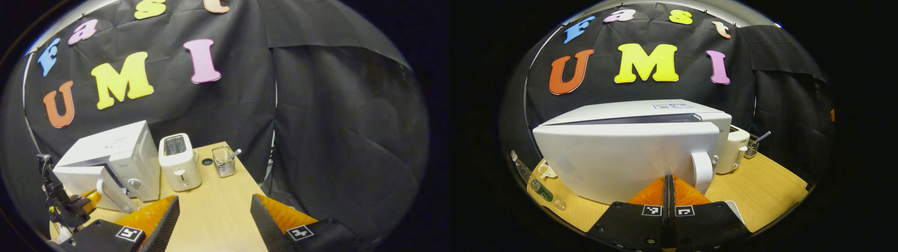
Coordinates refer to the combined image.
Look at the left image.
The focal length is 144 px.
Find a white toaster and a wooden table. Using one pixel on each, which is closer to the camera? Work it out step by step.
White toaster: pixel (179, 162), depth ≈ 47.1 cm
Wooden table: pixel (212, 228), depth ≈ 37.1 cm
Depths: 37.1 < 47.1
Closer to the camera: wooden table
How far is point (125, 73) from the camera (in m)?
0.616
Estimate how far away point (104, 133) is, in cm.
54.3
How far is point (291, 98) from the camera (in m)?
0.718
